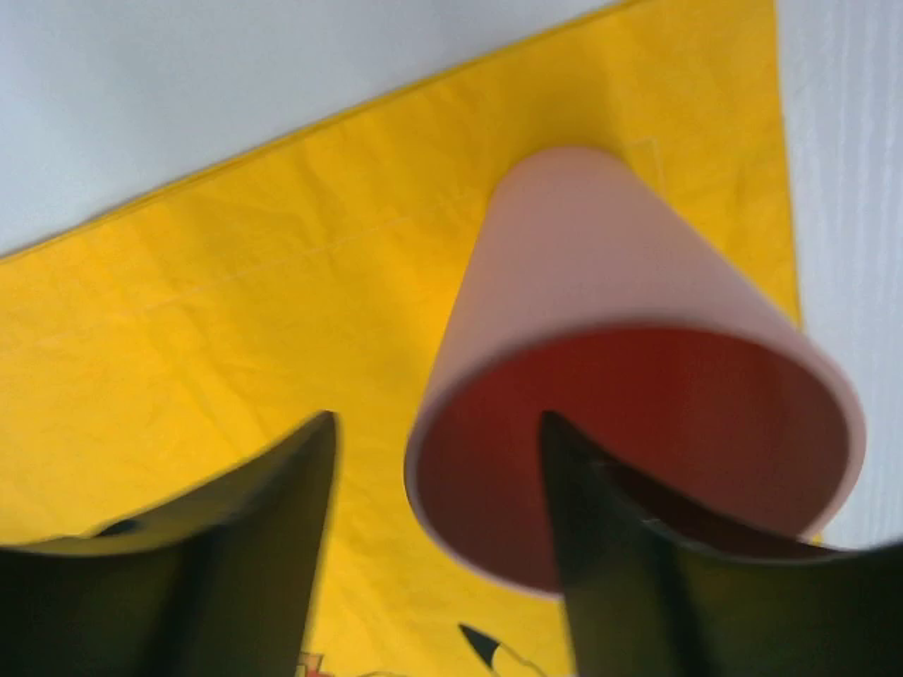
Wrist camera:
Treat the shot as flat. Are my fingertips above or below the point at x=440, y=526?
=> above
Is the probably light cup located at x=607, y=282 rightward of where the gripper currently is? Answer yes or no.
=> yes
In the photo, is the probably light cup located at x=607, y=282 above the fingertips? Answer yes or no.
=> yes
